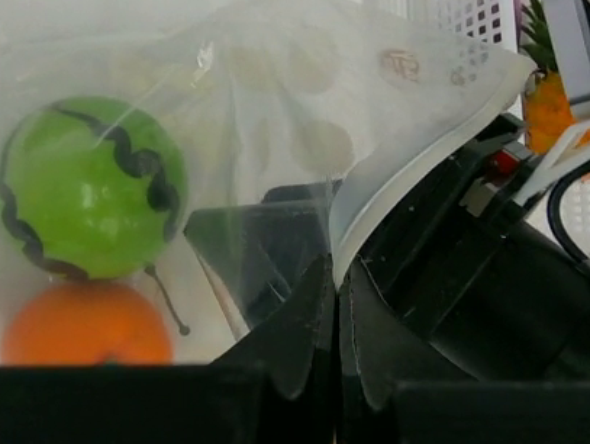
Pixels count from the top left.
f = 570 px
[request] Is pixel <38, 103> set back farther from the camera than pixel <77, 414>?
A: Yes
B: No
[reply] A
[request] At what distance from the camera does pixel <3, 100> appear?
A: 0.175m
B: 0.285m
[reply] B
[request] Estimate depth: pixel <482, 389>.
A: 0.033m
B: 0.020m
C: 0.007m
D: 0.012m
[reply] A
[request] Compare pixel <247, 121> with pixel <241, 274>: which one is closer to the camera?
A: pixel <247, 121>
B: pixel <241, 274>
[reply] B
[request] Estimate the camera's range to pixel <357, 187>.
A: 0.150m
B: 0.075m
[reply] A
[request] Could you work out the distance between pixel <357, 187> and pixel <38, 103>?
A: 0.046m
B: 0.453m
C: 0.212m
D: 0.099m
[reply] C
